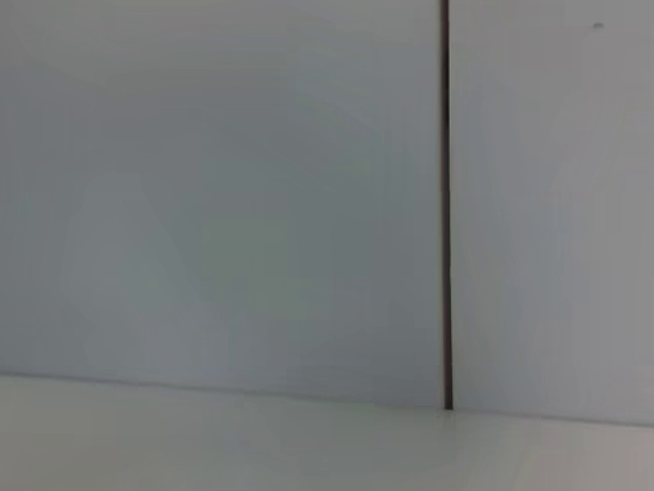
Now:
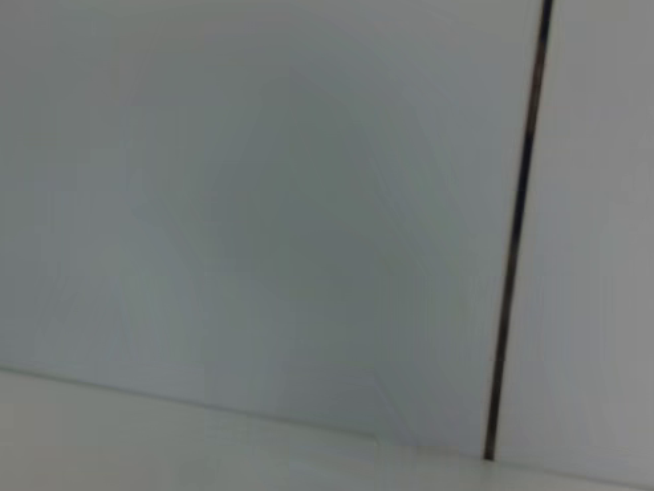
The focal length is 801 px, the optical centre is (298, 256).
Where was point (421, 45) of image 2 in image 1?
[349, 60]
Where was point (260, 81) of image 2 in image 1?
[224, 105]
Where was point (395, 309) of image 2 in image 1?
[359, 284]
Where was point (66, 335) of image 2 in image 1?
[93, 338]
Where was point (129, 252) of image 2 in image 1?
[135, 262]
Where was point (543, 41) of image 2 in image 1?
[446, 44]
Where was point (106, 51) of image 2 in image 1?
[97, 96]
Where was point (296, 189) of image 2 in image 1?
[264, 191]
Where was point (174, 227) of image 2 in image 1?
[169, 236]
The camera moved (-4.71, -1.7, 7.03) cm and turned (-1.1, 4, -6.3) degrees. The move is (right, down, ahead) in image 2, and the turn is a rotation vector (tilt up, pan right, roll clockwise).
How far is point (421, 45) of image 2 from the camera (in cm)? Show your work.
In image 1: (349, 60)
Lens distortion: small
Without the rotation = (349, 60) rotated by (1.1, -4, 6.3) degrees = (315, 48)
Shift in x = 315 - 421 = -106 px
Pixels from centre = 315 - 298 = 17 px
Depth = (focal length · move right - pixels from centre · move ahead) / shift = (801 · (-4.71) - 17 · 7.03) / (-106) = (-3772.71 - 119.51) / (-106) = -3892.22 / (-106) = 36.7 cm
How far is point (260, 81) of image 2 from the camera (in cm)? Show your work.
In image 1: (224, 105)
Lens distortion: small
Without the rotation = (224, 105) rotated by (1.1, -4, 6.3) degrees = (185, 77)
Shift in x = 185 - 260 = -75 px
Pixels from centre = 185 - 298 = -113 px
Depth = (focal length · move right - pixels from centre · move ahead) / shift = (801 · (-4.71) - (-113) · 7.03) / (-75) = (-3772.71 - (-794.39)) / (-75) = -2978.32 / (-75) = 39.7 cm
